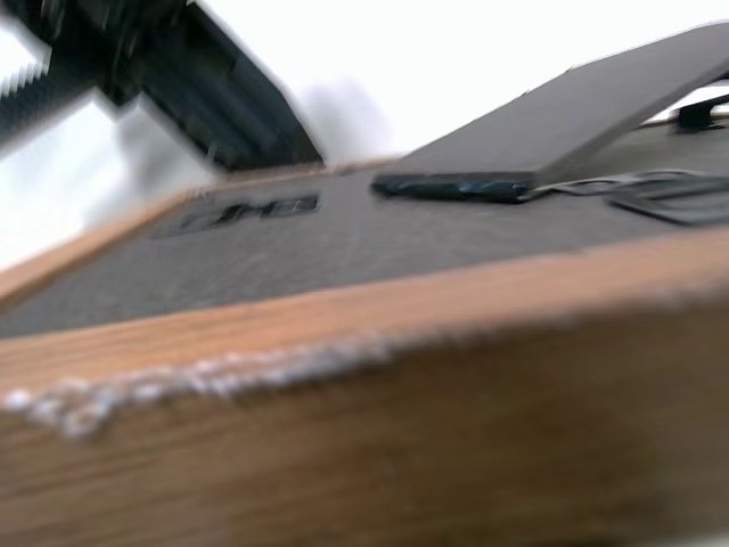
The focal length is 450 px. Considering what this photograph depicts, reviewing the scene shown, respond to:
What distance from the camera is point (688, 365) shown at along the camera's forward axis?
3.5 cm

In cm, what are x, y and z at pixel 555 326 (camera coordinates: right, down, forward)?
(1.6, 0.4, 3.7)

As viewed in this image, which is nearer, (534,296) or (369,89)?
(534,296)

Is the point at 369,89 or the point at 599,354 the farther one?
the point at 369,89

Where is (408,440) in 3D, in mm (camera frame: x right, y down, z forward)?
(4, 15, 40)

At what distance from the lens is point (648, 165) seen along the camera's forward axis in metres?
0.081

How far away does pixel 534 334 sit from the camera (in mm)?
37

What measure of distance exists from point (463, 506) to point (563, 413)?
1.3 cm

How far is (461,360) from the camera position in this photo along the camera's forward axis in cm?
3.8

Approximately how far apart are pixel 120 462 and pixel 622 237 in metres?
0.054

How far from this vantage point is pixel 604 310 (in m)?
0.037

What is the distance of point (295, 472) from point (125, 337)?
20 mm

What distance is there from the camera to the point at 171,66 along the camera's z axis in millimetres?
127

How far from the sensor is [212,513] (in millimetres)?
43

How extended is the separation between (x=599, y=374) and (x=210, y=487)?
1.49 inches

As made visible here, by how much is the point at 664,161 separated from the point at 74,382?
97 mm

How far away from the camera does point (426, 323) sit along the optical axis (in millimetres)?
39

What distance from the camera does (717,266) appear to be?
3.5 centimetres

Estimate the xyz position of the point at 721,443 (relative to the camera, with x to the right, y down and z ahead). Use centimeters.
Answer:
(3.0, 1.4, 3.6)

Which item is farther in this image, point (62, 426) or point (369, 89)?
point (369, 89)
